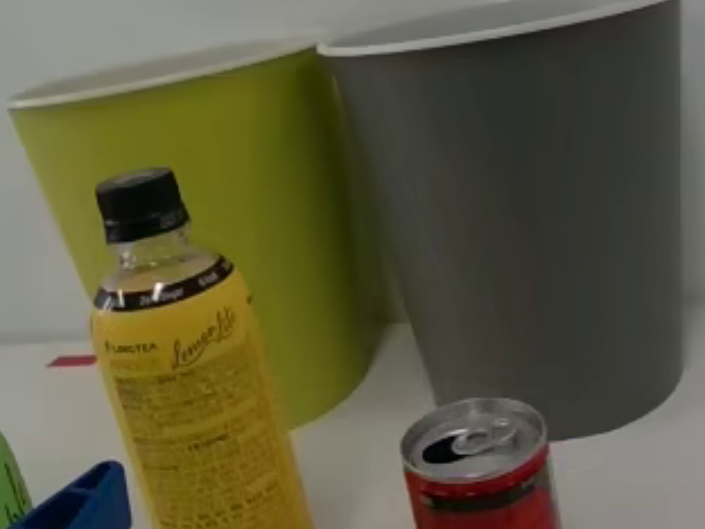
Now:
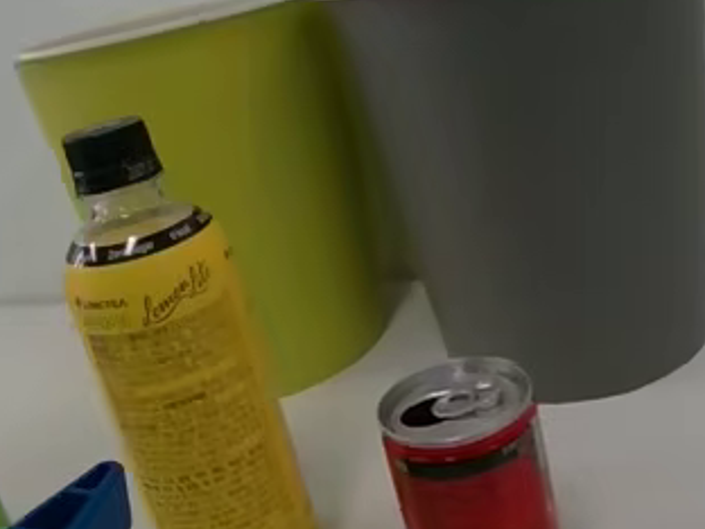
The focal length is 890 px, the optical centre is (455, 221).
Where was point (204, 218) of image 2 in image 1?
[228, 265]
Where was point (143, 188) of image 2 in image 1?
[171, 237]
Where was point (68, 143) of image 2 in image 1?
[101, 192]
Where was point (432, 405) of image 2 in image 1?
[452, 443]
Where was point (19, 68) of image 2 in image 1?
[13, 115]
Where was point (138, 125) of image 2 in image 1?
[169, 176]
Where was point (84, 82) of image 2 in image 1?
[88, 130]
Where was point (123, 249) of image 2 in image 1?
[151, 295]
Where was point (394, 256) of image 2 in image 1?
[374, 299]
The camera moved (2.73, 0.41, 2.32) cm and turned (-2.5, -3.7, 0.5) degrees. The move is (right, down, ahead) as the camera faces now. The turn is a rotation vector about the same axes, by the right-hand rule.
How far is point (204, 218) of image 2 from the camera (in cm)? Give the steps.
Same point in image 1: (228, 265)
Lens distortion: small
Corrected for the turn = (228, 265) rotated by (2.5, 3.7, -0.5) degrees = (289, 227)
Disparity in x = 289 − 204 = 85 px
Pixels from centre = 289 − 455 = -166 px
Depth = (focal length × move right − pixels from centre × move ahead) ÷ disparity = (890 × 2.73 − (-166) × 2.32) ÷ 85 = (2429.7 − (-385.12)) ÷ 85 = 2814.82 ÷ 85 = 33.1 cm
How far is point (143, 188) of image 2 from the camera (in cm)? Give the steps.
Same point in image 1: (171, 237)
Lens distortion: small
Corrected for the turn = (171, 237) rotated by (2.5, 3.7, -0.5) degrees = (233, 200)
Disparity in x = 233 − 143 = 90 px
Pixels from centre = 233 − 455 = -222 px
Depth = (focal length × move right − pixels from centre × move ahead) ÷ disparity = (890 × 2.73 − (-222) × 2.32) ÷ 90 = (2429.7 − (-515.04)) ÷ 90 = 2944.74 ÷ 90 = 32.7 cm
